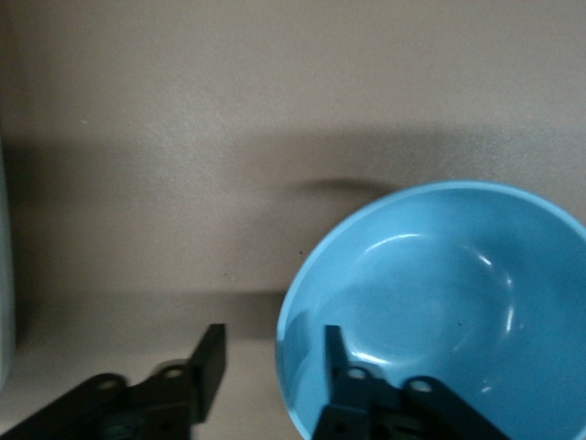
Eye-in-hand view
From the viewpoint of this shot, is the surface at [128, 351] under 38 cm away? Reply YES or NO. YES
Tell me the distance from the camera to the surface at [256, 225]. 17.7 cm
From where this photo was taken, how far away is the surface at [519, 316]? 16.8 cm
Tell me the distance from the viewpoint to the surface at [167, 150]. 17.0 cm
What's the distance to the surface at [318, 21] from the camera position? 16.0 cm
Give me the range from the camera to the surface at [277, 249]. 18.0 cm
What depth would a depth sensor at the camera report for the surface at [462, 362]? 17.7 cm
